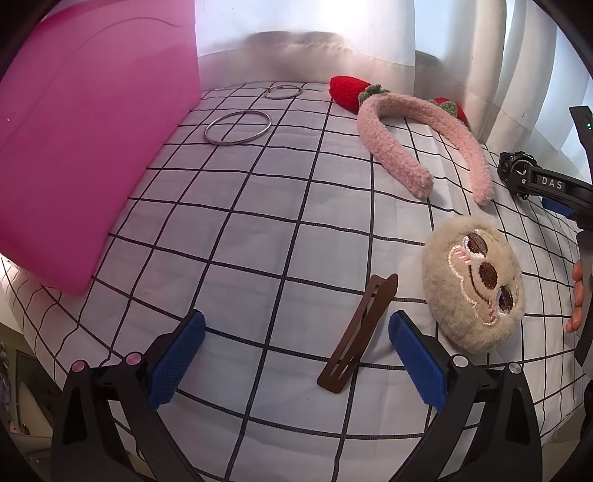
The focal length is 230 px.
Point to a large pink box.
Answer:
[85, 148]

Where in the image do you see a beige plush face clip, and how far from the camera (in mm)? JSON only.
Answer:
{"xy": [474, 283], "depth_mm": 81}

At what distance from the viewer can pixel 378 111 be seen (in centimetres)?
19.9

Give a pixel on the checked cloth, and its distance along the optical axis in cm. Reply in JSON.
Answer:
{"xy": [259, 241], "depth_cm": 13.8}

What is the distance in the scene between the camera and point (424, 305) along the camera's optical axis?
11.5 cm

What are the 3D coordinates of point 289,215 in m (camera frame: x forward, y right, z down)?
(0.148, -0.004, -0.020)

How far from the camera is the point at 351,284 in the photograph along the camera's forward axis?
0.123 m

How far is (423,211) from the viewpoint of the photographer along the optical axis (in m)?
0.150

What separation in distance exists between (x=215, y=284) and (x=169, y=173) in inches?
4.80

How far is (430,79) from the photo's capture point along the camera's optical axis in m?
0.230

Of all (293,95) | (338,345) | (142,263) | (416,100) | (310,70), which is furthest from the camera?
(310,70)

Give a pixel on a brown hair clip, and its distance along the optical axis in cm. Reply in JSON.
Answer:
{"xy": [358, 333], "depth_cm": 10.0}

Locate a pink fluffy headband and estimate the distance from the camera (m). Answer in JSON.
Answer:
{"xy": [391, 151], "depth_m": 0.155}

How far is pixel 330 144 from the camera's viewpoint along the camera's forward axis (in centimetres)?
19.0

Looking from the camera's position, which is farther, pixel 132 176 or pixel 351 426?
pixel 132 176

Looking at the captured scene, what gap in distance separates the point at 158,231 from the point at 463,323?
0.192 metres

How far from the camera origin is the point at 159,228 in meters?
0.144

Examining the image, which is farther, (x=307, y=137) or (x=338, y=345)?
(x=307, y=137)

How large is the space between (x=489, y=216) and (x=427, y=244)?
0.118 meters

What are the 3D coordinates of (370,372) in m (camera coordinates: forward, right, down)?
(0.098, 0.037, 0.063)

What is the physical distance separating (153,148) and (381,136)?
212 mm

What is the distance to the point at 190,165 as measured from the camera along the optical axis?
7.03 inches
